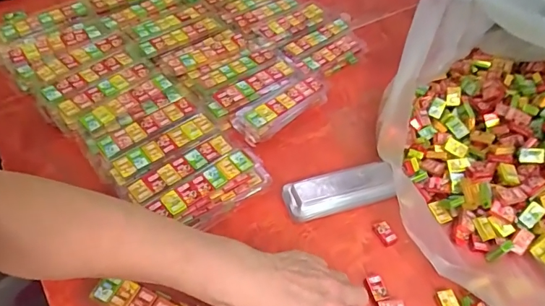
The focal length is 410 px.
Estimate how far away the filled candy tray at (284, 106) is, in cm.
53.0
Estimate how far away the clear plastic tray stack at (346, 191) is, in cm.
47.0
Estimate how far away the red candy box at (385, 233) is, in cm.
44.2
